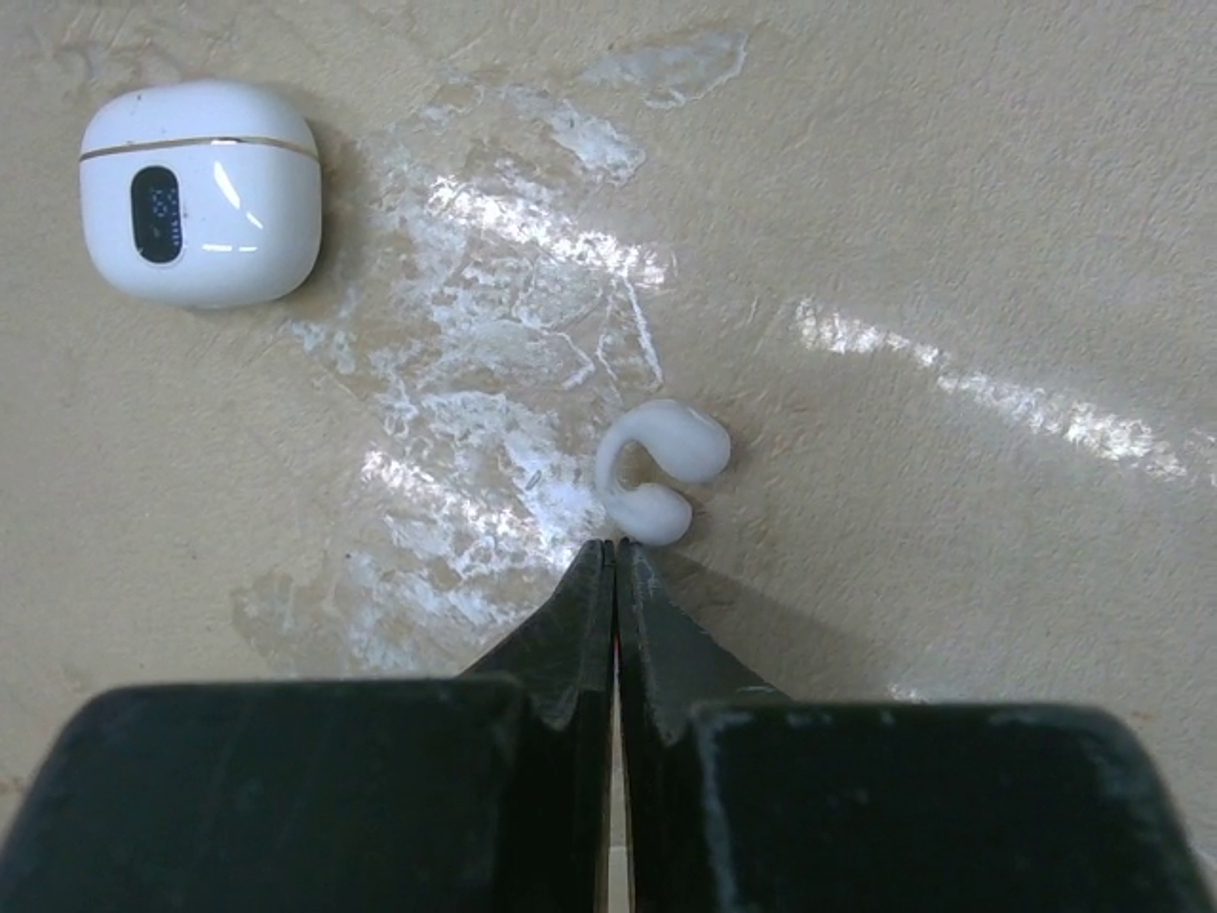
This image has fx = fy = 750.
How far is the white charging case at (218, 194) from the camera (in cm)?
15.4
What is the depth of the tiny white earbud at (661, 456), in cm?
14.8
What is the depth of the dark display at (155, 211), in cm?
15.0
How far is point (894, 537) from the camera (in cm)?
13.9
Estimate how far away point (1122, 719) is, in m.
0.131
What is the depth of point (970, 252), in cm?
13.2
